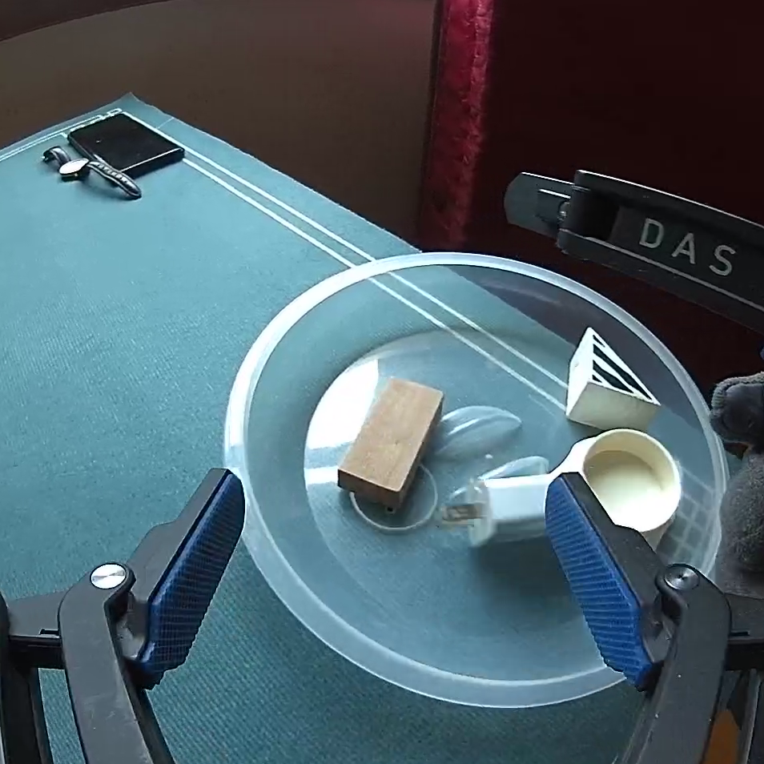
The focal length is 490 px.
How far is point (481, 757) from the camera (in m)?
0.13
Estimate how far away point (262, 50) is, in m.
0.62
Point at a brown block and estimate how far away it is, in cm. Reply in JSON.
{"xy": [379, 464], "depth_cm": 19.4}
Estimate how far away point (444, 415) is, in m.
0.23
